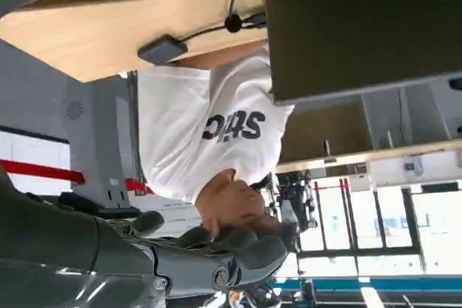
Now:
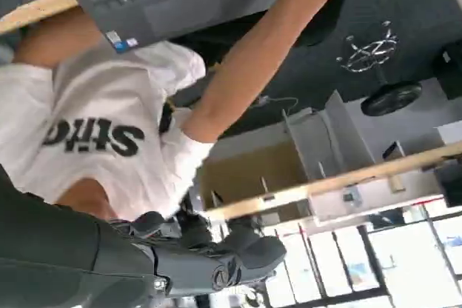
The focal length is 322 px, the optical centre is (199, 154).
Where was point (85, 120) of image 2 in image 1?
[232, 114]
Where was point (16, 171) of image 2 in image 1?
[183, 159]
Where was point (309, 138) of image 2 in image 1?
[378, 102]
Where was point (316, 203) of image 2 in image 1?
[374, 167]
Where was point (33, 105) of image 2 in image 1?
[198, 101]
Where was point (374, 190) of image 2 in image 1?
[438, 162]
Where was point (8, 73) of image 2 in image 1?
[178, 74]
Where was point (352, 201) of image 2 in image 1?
[412, 170]
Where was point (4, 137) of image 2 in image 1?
[176, 130]
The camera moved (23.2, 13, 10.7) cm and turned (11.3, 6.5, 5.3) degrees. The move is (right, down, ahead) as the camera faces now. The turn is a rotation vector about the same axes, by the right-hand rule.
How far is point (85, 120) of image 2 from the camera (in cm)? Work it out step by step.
Match in image 1: (232, 114)
Lens distortion: small
Corrected for the turn = (232, 114) rotated by (-11.3, -6.5, -5.3) degrees = (194, 177)
Disparity in x = 194 - 85 = 109 px
Pixels from centre = 194 - 199 = -5 px
Depth = (focal length * move right - pixels from centre * move ahead) / disparity = (322 * 23.2 - (-5) * 10.7) / 109 = (7470.4 - (-53.5)) / 109 = 7523.9 / 109 = 69.0 cm
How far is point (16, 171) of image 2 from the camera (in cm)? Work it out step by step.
Match in image 1: (183, 159)
Lens distortion: small
Corrected for the turn = (183, 159) rotated by (-11.3, -6.5, -5.3) degrees = (149, 227)
Disparity in x = 149 - 16 = 133 px
Pixels from centre = 149 - 199 = -50 px
Depth = (focal length * move right - pixels from centre * move ahead) / disparity = (322 * 23.2 - (-50) * 10.7) / 133 = (7470.4 - (-535)) / 133 = 8005.4 / 133 = 60.2 cm
